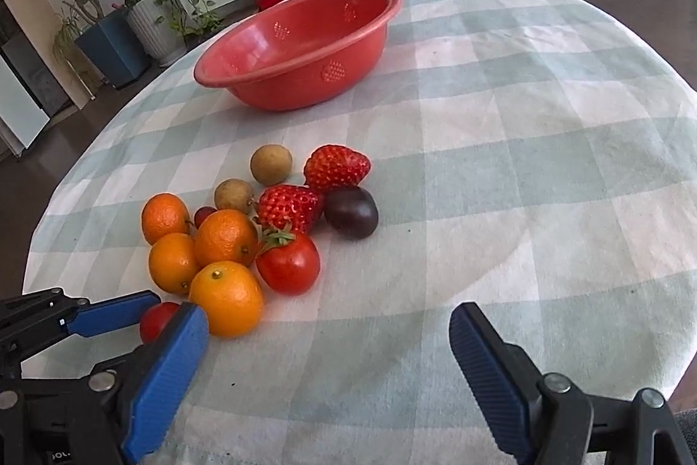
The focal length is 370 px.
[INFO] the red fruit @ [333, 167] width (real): 2.5 cm
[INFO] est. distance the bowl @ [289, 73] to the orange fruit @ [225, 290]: 15.8 cm
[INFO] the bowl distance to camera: 24.9 cm
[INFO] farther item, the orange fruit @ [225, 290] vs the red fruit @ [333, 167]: the red fruit
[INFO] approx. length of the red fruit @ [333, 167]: 3.7 cm
